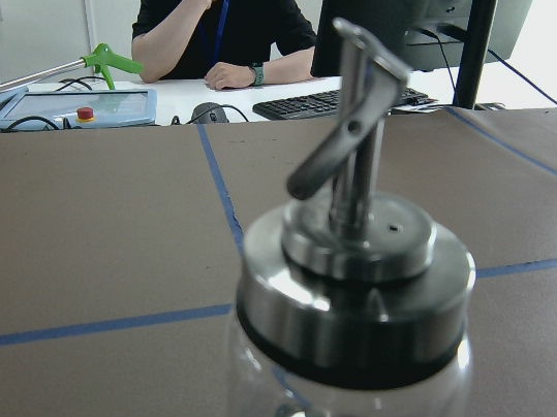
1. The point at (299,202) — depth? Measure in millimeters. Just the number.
119
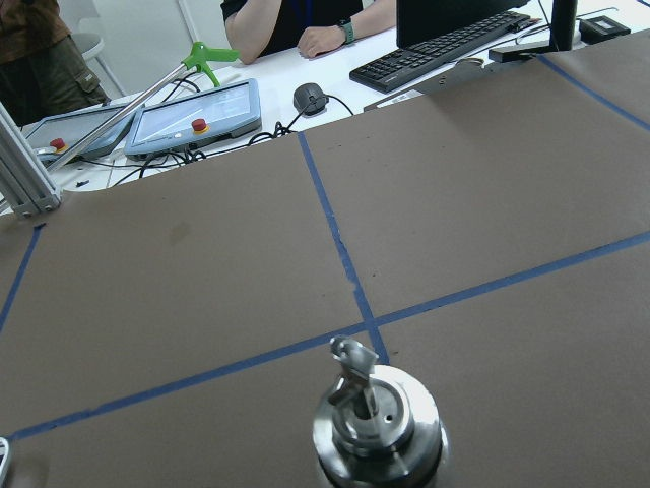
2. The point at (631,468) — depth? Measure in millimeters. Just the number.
304
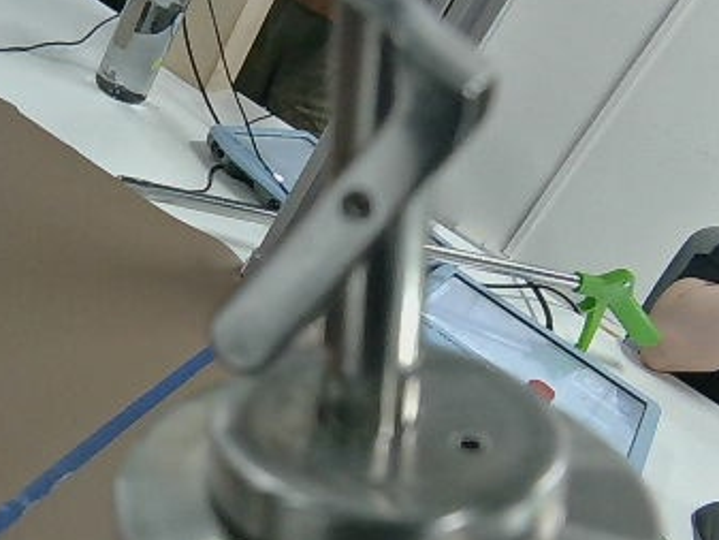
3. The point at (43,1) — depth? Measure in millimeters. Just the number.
1362
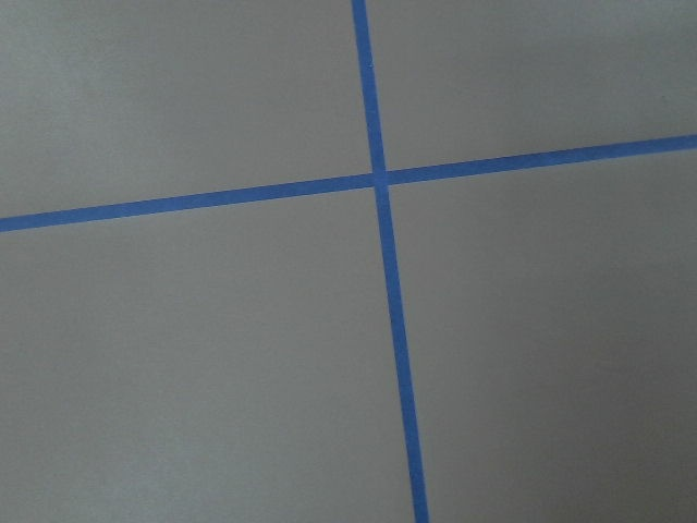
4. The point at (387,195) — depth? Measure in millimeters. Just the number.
365
